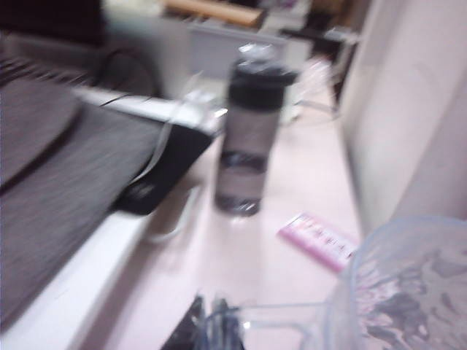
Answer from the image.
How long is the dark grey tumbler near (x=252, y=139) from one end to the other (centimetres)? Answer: about 21.8 centimetres
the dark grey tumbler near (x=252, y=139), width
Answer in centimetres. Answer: about 6.4 centimetres
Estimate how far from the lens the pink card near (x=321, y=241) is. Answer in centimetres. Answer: about 41.4 centimetres
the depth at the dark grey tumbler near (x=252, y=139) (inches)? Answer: about 15.4 inches
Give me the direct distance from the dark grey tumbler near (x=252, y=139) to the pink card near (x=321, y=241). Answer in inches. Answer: about 6.1 inches
